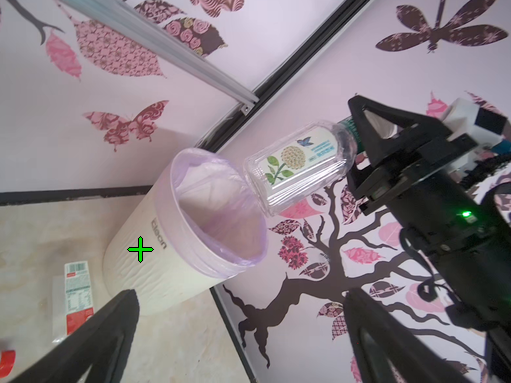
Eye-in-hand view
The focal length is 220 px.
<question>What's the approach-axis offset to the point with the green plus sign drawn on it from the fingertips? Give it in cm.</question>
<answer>24.3</answer>
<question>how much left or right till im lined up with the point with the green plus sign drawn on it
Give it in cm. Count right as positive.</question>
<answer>-17.8</answer>
